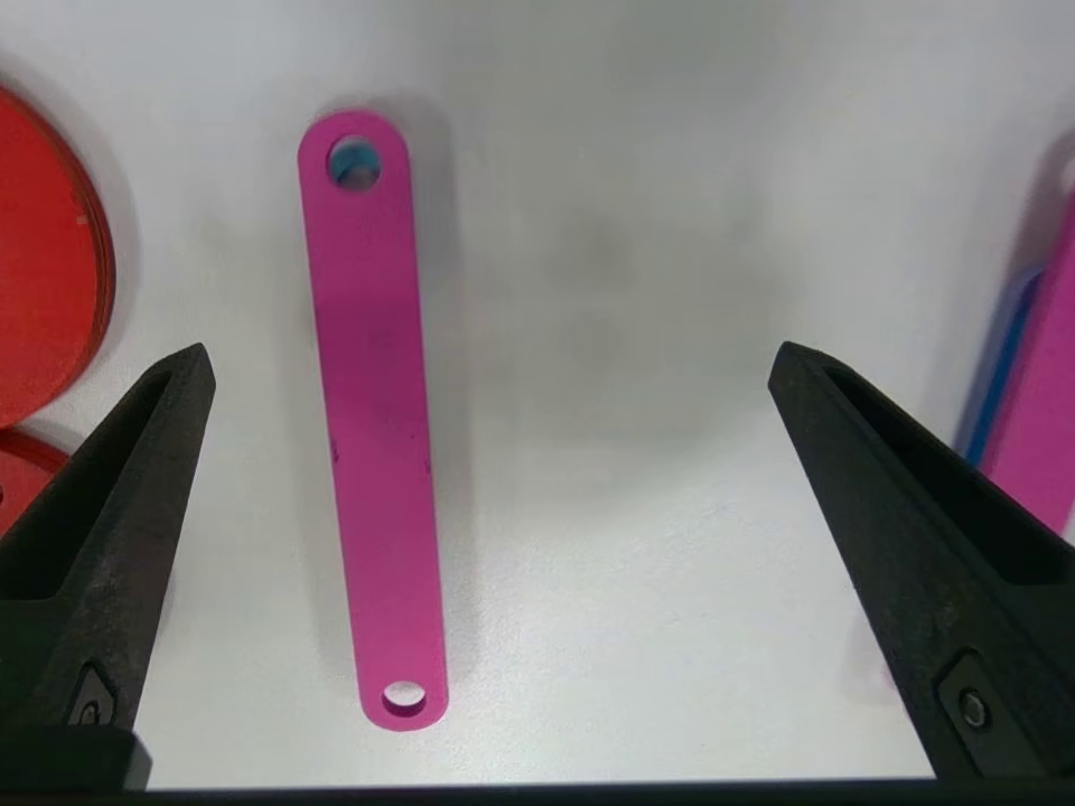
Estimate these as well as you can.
Considering only width, is the pink strip narrow enough to pass between fingers opened to 0.01 metres?
Answer: No.
Does the pink strip need to move down or up in the image so that it reaches the red curves?
Answer: up
Where the red curves is the reference, is the pink strip right or left of it in the photo?
Answer: right
